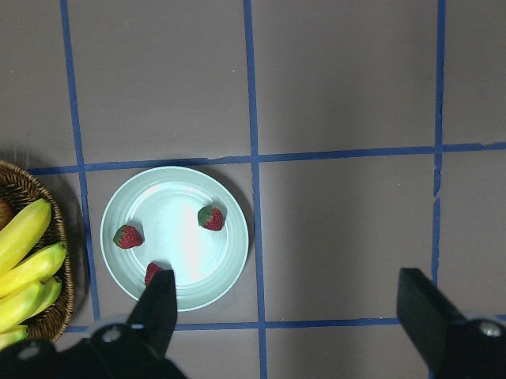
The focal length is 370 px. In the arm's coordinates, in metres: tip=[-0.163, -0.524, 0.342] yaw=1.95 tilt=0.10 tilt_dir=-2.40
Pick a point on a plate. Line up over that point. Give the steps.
Plate: pixel (160, 200)
Where the gripper would land: (283, 188)
Offset right in the image ≈ -0.166 m
Offset up in the image ≈ -0.015 m
Image right, in the arm's axes = (cos(yaw), sin(yaw)) = (cos(1.95), sin(1.95)) = (-0.370, 0.929)
Image up, in the arm's axes = (-sin(yaw), cos(yaw)) = (-0.929, -0.370)
Move = offset right × image right + offset up × image up = -0.166 × (-0.370, 0.929) + (-0.015) × (-0.929, -0.370) = (0.075, -0.149) m
Goal = tip + move = (-0.163, -0.524) + (0.075, -0.149) = (-0.088, -0.673) m
Distance to move = √(0.075² + (-0.149)²) = 0.167 m
Lined up to begin with (within 0.02 m)? 0.167 ≥ 0.02, so no
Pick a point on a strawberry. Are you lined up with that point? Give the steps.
Strawberry: pixel (127, 237)
Where the gripper would land: (283, 188)
Offset right in the image ≈ -0.206 m
Offset up in the image ≈ -0.060 m
Image right, in the arm's axes = (cos(yaw), sin(yaw)) = (cos(1.95), sin(1.95)) = (-0.370, 0.929)
Image up, in the arm's axes = (-sin(yaw), cos(yaw)) = (-0.929, -0.370)
Move = offset right × image right + offset up × image up = -0.206 × (-0.370, 0.929) + (-0.060) × (-0.929, -0.370) = (0.132, -0.169) m
Goal = tip + move = (-0.163, -0.524) + (0.132, -0.169) = (-0.031, -0.693) m
Distance to move = √(0.132² + (-0.169)²) = 0.214 m
Lined up (within 0.02 m)? 0.214 ≥ 0.02, so no
